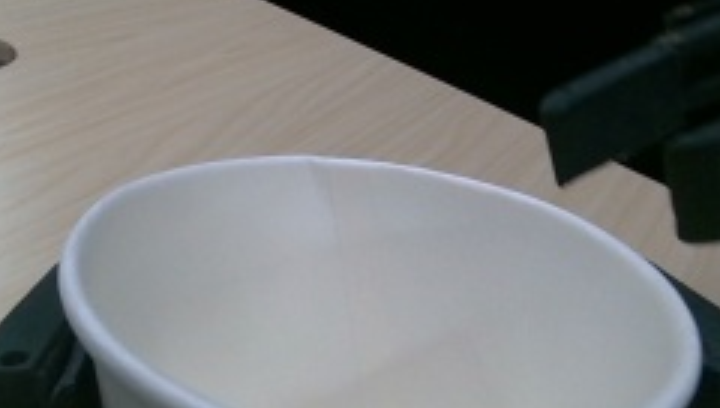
- In three-dimensional space, how far apart are the spot at [307, 112] and the paper cup located at [367, 379]?
Options: 59 cm | 33 cm | 105 cm
- 33 cm
- From this vantage point, how far off is the paper cup located at [367, 379]?
Options: 34 cm | 23 cm | 15 cm | 10 cm
- 10 cm
- The spot at [307, 112] nearer to the lens than the spot at [454, 355]?
Options: Yes | No
- No
- In this image, which is closer: the spot at [157, 85] or the spot at [385, 187]?
Options: the spot at [157, 85] | the spot at [385, 187]
- the spot at [385, 187]
